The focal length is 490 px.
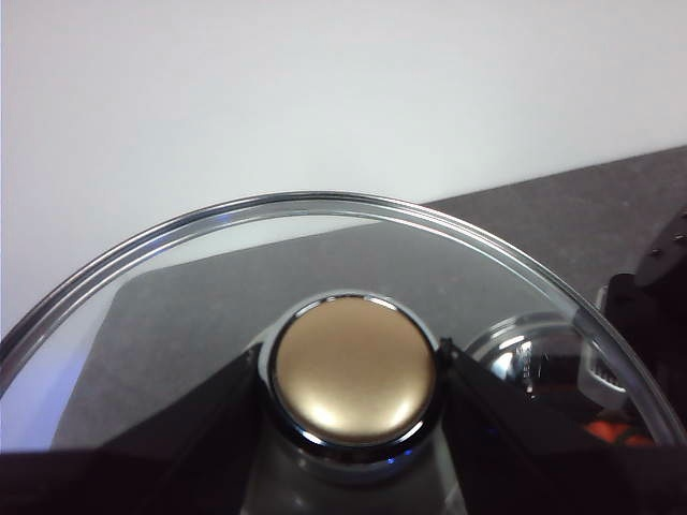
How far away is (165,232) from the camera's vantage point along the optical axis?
22.8 cm

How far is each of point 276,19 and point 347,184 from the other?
26.6 cm

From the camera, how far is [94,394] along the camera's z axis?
25.54 inches

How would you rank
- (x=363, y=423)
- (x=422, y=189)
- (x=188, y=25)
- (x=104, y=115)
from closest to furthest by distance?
1. (x=363, y=423)
2. (x=188, y=25)
3. (x=104, y=115)
4. (x=422, y=189)

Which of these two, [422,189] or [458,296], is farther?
[422,189]

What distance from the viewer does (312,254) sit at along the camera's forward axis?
82.0cm

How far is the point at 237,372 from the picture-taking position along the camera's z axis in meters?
0.109

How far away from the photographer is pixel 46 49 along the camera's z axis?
65.4 cm

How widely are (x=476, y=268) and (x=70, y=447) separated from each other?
569 mm

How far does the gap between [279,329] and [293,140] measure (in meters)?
0.685

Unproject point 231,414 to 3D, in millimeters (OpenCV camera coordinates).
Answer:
(-24, 31, 96)

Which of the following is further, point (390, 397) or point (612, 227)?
point (612, 227)

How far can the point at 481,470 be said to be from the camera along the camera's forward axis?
0.309ft

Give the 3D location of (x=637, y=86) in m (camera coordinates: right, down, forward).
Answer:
(0.463, -0.279, 0.795)

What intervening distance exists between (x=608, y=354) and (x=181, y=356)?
58.8cm

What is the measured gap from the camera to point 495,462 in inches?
3.45

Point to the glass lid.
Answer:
(215, 279)

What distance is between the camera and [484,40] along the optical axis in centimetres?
71.3
